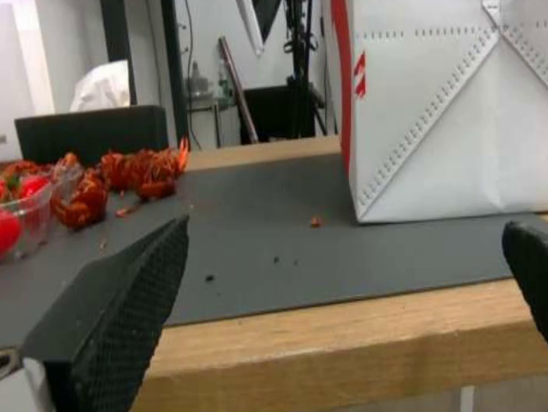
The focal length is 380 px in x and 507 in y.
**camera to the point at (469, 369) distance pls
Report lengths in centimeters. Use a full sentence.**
The point at (469, 369) has a depth from the camera of 15.2 centimetres.

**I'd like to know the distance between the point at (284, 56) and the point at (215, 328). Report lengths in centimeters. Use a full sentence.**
The distance separating the point at (284, 56) and the point at (215, 328) is roughly 282.6 centimetres.

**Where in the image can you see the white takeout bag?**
(506, 85)

